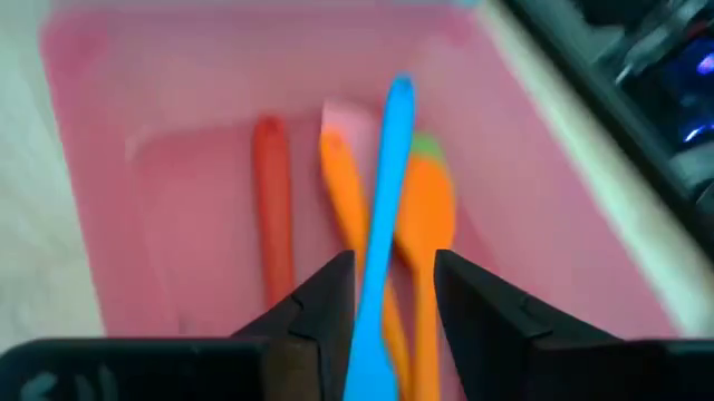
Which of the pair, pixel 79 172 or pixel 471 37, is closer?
pixel 79 172

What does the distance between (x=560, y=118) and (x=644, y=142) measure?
0.250ft

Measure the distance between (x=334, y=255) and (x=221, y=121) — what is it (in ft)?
0.30

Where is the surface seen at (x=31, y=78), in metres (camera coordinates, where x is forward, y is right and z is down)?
(0.164, -0.150, -0.057)

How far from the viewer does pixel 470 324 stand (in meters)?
0.08

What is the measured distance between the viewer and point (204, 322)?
0.15 meters

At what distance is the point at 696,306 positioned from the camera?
25.3 cm

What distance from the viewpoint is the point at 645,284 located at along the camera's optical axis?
24.4 centimetres

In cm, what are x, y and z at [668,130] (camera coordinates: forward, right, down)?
(29.3, 25.4, -5.9)

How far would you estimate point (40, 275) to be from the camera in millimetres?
137

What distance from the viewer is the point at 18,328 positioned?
12.9cm

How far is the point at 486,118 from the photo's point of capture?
256 mm

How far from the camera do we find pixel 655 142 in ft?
0.96

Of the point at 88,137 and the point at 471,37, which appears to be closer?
the point at 88,137

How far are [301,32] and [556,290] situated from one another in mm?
224

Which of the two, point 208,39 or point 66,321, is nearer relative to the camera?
point 66,321

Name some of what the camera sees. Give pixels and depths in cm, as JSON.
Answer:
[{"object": "red spatula", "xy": [271, 212], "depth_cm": 16.5}, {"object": "blue spatula", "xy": [388, 167], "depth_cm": 17.3}, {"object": "pink spatula", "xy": [351, 117], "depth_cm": 19.3}, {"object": "red tray", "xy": [100, 177], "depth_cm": 15.8}, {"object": "green spatula", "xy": [425, 145], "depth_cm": 19.4}]

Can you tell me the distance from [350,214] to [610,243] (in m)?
0.20
